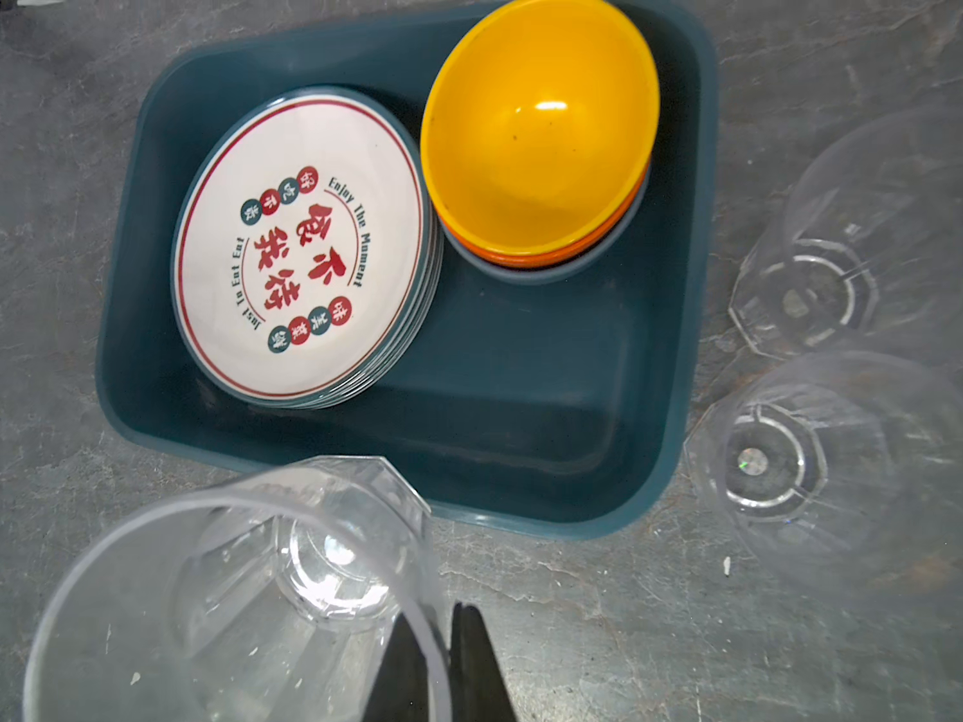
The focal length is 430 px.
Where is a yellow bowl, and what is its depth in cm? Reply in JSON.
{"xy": [540, 116], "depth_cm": 23.2}
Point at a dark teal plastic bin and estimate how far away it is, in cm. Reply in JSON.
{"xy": [528, 408], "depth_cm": 26.9}
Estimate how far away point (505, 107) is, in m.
0.233
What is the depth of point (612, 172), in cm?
20.6
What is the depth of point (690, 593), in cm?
23.8
